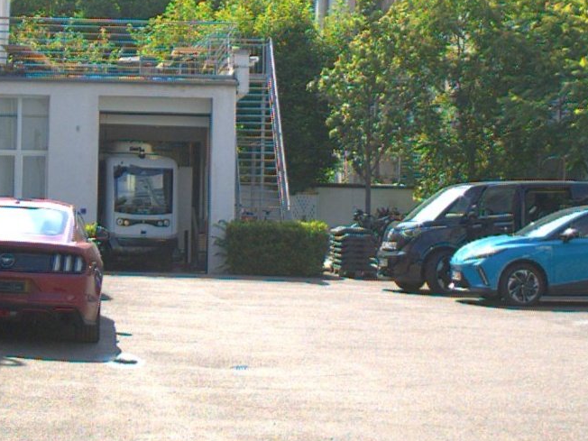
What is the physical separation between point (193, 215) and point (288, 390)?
79.9ft

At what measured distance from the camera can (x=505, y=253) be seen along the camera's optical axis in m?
22.7

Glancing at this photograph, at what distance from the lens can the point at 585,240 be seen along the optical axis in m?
22.9

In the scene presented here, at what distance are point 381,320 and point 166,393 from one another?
25.7ft

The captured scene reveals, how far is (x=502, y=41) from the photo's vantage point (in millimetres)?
37453

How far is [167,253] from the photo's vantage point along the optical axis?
3305cm

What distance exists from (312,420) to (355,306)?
11071 mm

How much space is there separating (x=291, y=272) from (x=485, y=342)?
13495mm

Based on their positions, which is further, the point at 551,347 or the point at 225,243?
the point at 225,243

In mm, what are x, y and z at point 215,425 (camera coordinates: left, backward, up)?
(528, -9757, -1298)

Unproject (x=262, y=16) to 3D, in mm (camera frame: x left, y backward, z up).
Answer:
(924, -43566, 5818)

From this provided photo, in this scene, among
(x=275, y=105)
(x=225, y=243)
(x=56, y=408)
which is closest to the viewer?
(x=56, y=408)

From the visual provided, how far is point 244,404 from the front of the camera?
10758mm

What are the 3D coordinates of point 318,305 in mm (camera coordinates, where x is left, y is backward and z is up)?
(-341, -21099, -1152)

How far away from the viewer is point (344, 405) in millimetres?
10933

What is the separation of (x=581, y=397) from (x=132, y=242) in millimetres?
21565

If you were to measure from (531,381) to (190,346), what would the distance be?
12.6ft

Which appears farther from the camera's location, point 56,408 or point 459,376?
point 459,376

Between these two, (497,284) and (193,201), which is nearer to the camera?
(497,284)

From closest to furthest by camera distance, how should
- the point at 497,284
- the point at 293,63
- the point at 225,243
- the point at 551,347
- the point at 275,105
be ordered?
the point at 551,347, the point at 497,284, the point at 225,243, the point at 275,105, the point at 293,63

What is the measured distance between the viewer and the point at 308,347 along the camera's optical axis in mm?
15295

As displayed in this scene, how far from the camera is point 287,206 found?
3525 centimetres

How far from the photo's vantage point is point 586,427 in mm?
10347
